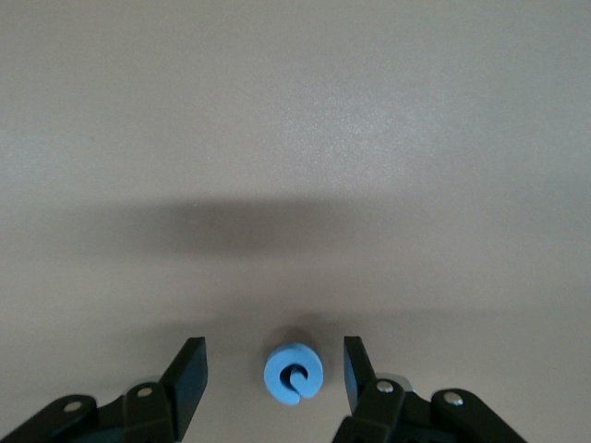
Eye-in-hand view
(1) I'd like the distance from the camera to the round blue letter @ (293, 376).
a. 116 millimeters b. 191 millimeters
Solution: b.
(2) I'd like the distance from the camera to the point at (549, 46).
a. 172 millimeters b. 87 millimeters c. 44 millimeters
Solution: a.
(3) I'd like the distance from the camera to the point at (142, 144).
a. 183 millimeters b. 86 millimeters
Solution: a.
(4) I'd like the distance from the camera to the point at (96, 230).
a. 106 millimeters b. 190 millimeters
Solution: b.
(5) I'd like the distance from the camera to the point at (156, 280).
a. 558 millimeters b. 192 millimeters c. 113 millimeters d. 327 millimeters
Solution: b.
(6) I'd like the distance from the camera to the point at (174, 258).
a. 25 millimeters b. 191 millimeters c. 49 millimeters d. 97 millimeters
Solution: b.
